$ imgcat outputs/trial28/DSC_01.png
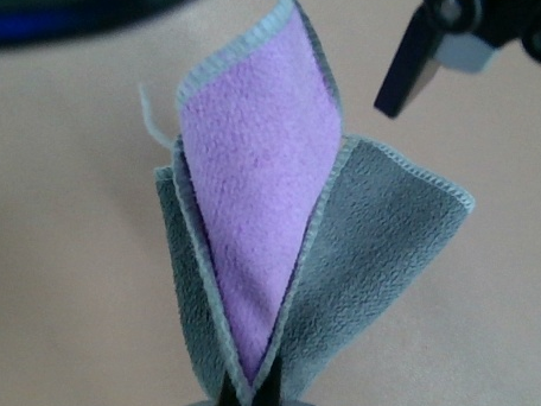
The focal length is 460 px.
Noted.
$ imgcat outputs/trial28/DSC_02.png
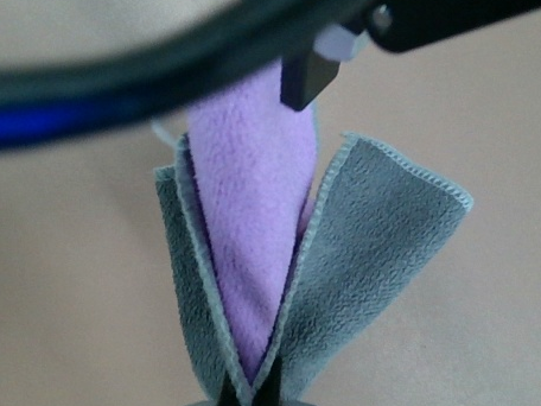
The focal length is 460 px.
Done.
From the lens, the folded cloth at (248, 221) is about 15.0 centimetres away.
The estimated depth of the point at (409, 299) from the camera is 41.5 centimetres.
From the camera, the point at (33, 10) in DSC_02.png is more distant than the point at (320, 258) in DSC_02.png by 25.3 centimetres.
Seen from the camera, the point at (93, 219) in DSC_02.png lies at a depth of 40.8 centimetres.
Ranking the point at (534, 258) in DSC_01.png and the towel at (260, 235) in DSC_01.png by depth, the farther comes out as the point at (534, 258) in DSC_01.png.
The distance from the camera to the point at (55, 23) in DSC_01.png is 13.9 centimetres.
